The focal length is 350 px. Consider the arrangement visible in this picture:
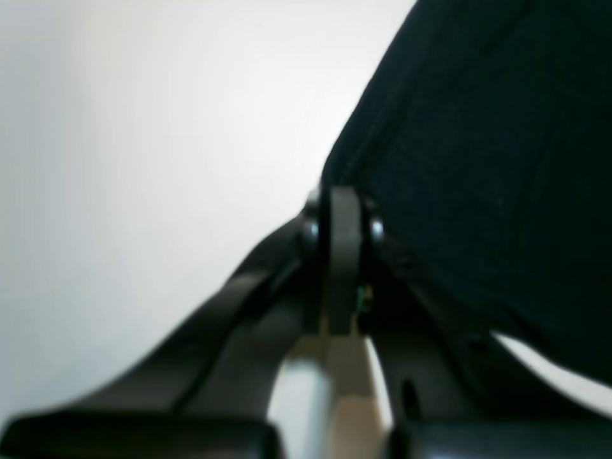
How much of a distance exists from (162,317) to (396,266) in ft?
0.320

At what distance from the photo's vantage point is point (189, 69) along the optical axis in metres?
0.159

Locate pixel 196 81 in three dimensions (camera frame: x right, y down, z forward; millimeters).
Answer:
(-48, -65, 156)

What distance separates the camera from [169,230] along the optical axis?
144 millimetres

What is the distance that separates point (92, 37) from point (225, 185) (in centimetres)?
10.1

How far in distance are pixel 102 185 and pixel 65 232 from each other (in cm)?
2.4

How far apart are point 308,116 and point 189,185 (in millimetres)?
58

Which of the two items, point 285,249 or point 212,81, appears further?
point 212,81

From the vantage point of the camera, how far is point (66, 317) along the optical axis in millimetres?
140

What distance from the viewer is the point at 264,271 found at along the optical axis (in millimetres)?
85

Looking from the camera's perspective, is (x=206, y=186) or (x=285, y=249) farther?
(x=206, y=186)

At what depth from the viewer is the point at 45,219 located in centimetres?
15.0

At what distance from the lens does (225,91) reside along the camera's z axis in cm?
15.4

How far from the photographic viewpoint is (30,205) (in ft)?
0.499

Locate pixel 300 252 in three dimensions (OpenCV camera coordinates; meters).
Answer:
(-0.001, 0.006, 0.094)

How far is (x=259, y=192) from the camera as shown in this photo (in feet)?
0.471

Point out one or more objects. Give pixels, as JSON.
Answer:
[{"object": "T-shirt", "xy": [556, 190]}]
